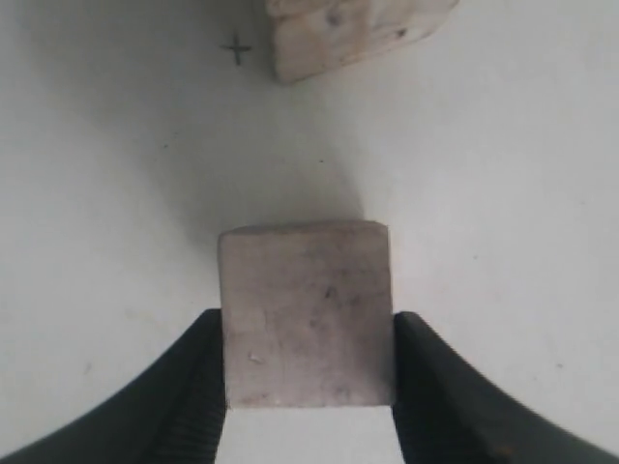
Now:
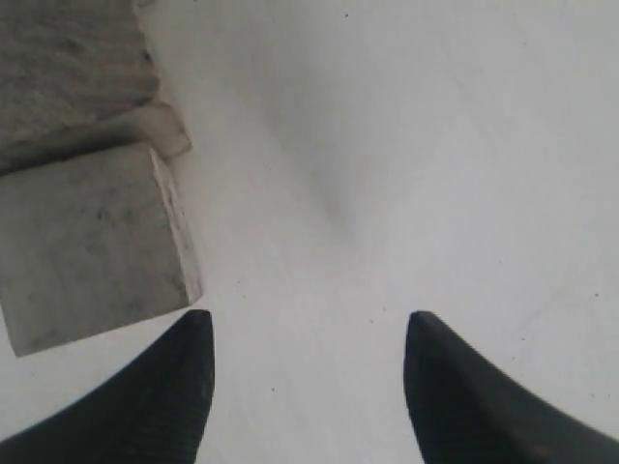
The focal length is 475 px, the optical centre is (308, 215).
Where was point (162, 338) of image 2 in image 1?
on the gripper
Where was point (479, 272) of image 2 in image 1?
out of view
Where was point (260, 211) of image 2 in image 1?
[478, 71]
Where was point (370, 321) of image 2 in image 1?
[581, 193]
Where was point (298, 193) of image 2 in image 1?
[518, 56]
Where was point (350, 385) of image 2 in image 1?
[553, 254]
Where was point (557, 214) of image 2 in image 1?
out of view
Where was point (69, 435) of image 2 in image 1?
on the gripper
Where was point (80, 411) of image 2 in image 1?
on the gripper
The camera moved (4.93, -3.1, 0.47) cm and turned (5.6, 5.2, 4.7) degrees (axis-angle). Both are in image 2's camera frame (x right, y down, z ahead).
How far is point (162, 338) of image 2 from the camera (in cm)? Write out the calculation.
Match in image 1: it moves with the camera, so can't triangulate
Depth by eye ≈ 9.9 cm
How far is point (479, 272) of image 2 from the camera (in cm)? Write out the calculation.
Match in image 1: out of view, so can't triangulate
Depth by eye ≈ 15.3 cm
